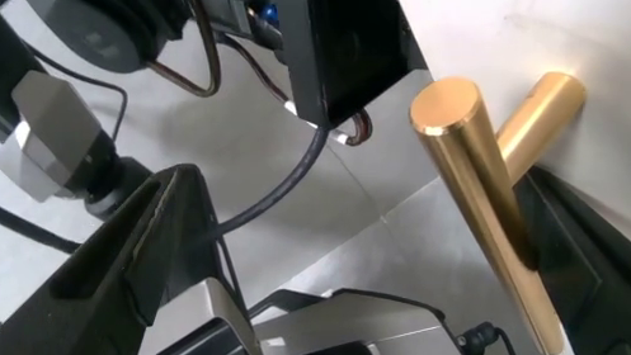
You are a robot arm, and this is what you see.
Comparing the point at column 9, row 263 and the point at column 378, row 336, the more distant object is the point at column 9, row 263.
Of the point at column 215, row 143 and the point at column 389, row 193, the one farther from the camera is the point at column 389, row 193.
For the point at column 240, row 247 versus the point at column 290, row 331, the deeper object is the point at column 240, row 247.
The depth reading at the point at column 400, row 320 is 64 cm.
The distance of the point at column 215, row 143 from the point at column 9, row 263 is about 44 cm.
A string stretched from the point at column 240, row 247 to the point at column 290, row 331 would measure 27 cm.
